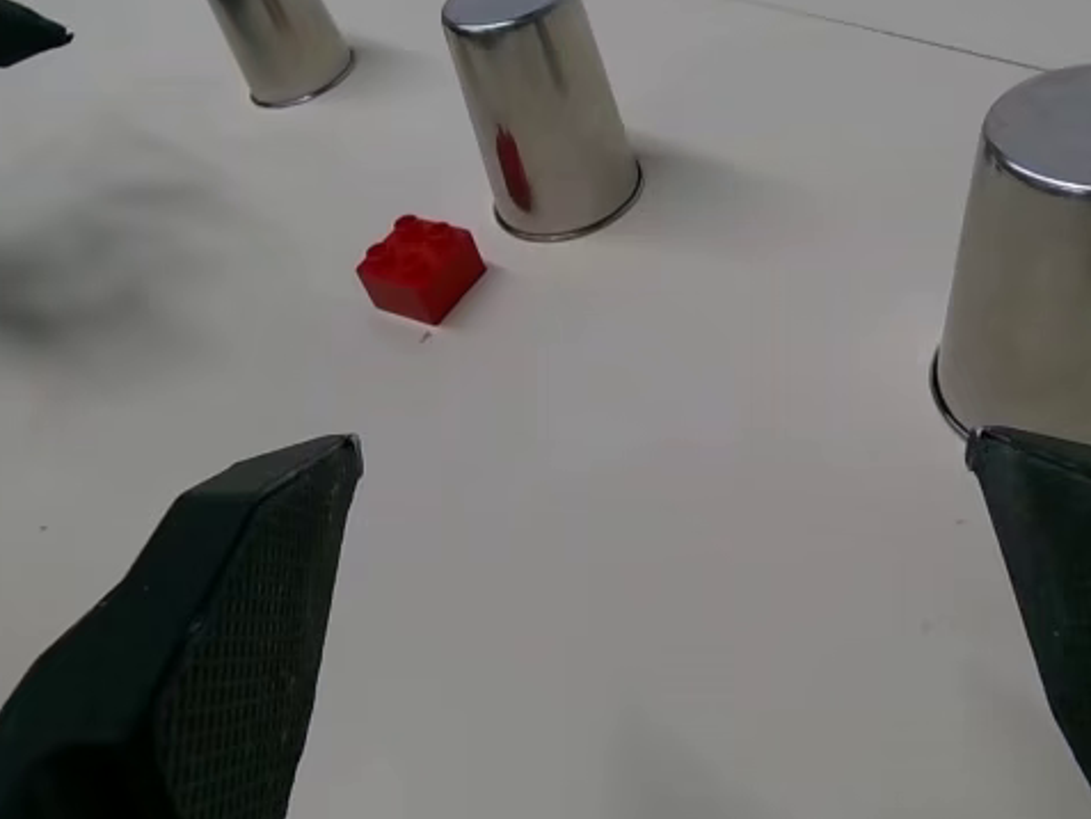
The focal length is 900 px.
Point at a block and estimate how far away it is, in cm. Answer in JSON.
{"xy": [417, 275], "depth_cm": 29.7}
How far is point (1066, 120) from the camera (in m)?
0.187
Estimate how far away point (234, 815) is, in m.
0.065
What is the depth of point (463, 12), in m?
0.282
